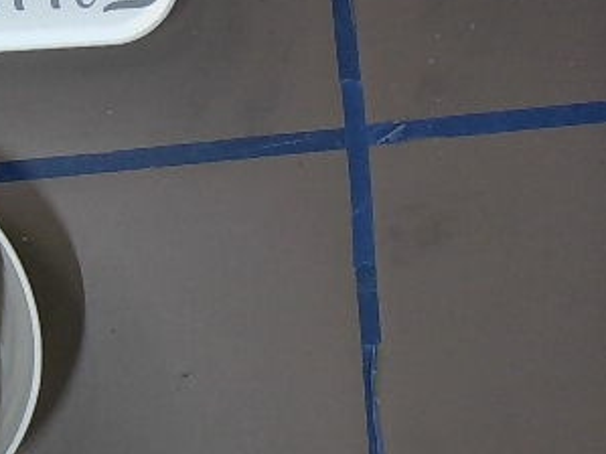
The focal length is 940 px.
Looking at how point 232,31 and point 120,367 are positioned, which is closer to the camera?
point 232,31

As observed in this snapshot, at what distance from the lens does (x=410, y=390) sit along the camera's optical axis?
1.530 feet

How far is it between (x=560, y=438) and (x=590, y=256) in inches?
3.63

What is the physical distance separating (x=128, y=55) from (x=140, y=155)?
47 mm

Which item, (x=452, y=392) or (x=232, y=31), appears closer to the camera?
(x=232, y=31)

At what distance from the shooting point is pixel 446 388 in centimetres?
46.6

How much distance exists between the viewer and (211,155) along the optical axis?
445 millimetres

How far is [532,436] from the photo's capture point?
1.543 ft

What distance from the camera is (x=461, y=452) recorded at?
18.58 inches

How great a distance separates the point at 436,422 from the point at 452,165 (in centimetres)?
12.8

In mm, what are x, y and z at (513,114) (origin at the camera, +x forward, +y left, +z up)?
(441, -98, 52)

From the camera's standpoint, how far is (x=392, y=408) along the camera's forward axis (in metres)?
0.468

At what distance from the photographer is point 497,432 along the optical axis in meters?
0.470

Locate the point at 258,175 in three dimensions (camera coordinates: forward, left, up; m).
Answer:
(0.447, 0.021, 0.025)

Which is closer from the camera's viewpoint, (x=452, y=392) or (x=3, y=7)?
(x=3, y=7)

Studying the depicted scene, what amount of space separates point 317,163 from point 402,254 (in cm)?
6.0

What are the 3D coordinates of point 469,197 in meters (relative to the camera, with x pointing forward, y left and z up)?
(0.449, -0.078, 0.014)

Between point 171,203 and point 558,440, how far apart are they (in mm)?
222

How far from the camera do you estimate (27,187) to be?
17.64 inches

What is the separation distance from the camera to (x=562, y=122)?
442 mm

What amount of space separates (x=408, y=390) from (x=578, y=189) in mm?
126
